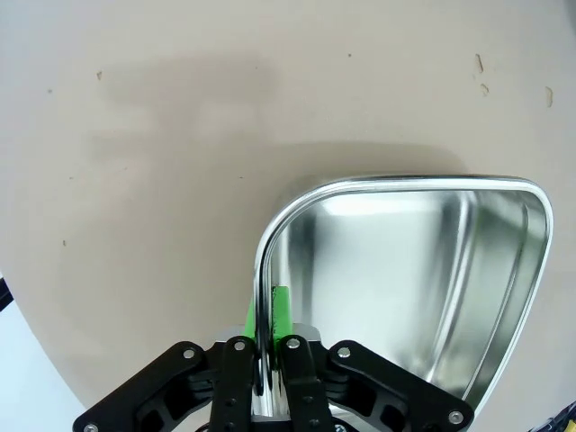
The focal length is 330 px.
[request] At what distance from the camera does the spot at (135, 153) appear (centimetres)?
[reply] Looks like 14.3 cm.
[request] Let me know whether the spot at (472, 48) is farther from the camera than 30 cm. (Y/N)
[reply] N
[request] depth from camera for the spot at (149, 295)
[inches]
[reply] Approximately 6.7 in.
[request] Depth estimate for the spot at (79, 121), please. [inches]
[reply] About 5.3 in.
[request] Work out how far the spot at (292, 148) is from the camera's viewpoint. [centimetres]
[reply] It's 14.7 cm away.
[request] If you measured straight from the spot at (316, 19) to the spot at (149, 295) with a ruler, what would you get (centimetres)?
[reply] Looks like 16.7 cm.
